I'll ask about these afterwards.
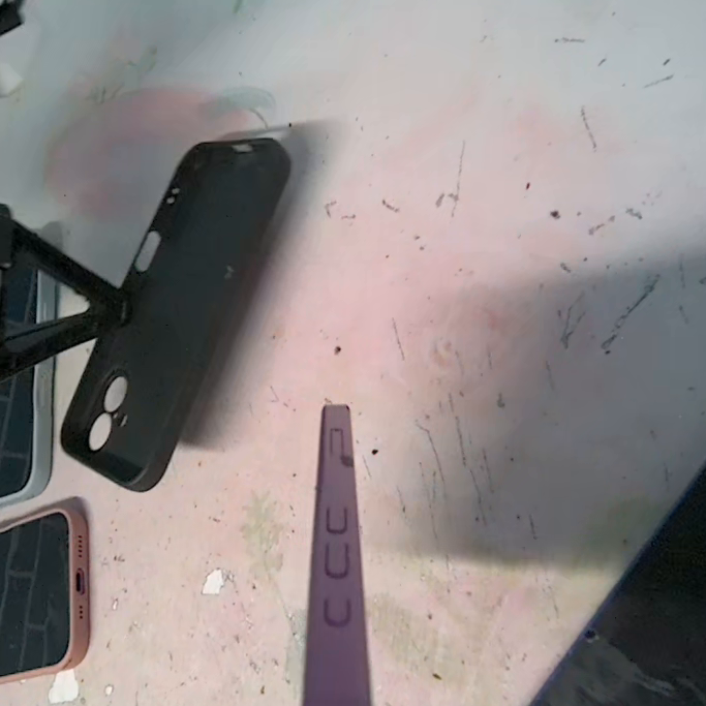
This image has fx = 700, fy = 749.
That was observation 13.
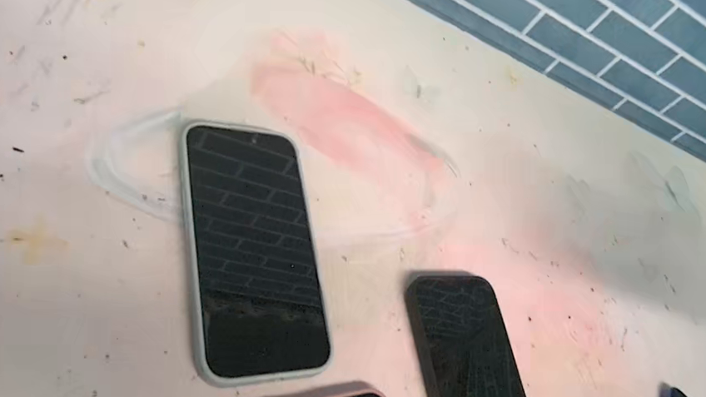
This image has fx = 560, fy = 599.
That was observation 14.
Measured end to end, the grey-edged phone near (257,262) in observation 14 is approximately 147 millimeters.
